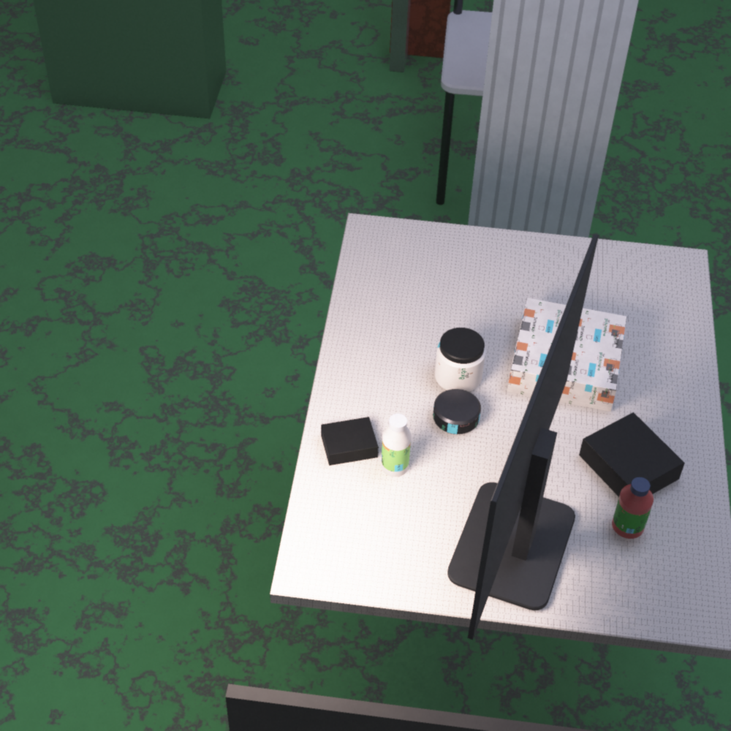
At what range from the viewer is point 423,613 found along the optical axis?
78.97 inches

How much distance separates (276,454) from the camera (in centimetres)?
333.7

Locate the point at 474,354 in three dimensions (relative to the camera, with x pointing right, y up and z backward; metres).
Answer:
(0.196, 0.019, -2.255)

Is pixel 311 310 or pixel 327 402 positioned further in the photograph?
pixel 311 310

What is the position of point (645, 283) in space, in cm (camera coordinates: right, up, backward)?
(56.3, 16.4, -252.8)

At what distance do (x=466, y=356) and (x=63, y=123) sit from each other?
8.163ft

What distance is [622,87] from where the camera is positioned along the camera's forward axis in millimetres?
4502

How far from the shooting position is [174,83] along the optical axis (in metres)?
4.219

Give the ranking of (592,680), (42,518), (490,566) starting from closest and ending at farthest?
(490,566)
(592,680)
(42,518)

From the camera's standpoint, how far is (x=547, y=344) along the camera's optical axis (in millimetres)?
2324

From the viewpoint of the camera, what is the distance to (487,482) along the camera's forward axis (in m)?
2.181

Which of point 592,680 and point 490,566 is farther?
point 592,680

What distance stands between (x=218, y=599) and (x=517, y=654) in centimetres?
72.6

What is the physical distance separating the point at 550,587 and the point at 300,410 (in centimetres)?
151.0

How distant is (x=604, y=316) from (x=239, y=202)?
190.4cm

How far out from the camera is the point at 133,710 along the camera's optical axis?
2832 millimetres

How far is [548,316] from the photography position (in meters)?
2.374
